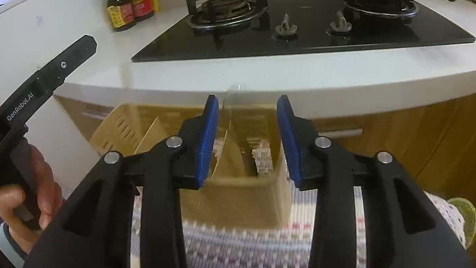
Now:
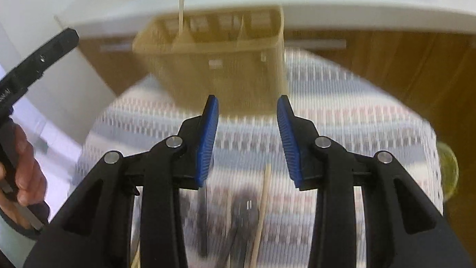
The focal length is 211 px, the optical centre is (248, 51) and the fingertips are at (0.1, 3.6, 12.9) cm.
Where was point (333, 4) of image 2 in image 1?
[348, 90]
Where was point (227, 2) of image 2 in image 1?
[219, 85]
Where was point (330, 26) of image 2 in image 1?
[343, 115]
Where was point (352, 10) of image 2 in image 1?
[372, 94]
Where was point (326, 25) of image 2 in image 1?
[339, 115]
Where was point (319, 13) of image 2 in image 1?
[331, 102]
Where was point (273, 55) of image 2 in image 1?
[272, 192]
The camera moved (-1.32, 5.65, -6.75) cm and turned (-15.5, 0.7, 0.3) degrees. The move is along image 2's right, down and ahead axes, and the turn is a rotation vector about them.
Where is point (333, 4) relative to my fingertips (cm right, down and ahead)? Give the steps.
Match in image 1: (348, 90)
Lens distortion: too large to triangulate
Depth by eye ≈ 30.7 cm
Right of the camera ≈ 13.2 cm
Down from the camera ≈ -7.4 cm
Offset = (right, down, depth) − fingertips = (13.2, -7.4, 30.7) − (0.1, 3.6, 12.9) = (13.1, -11.0, 17.8) cm
Between the fingers? no
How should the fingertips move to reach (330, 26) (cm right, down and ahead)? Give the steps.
Match in image 1: (343, 115)
Lens distortion: too large to triangulate
Depth by eye ≈ 33.5 cm
Right of the camera ≈ 13.7 cm
Down from the camera ≈ -4.3 cm
Offset = (right, down, depth) − fingertips = (13.7, -4.3, 33.5) − (0.1, 3.6, 12.9) = (13.6, -7.9, 20.6) cm
Between the fingers? no
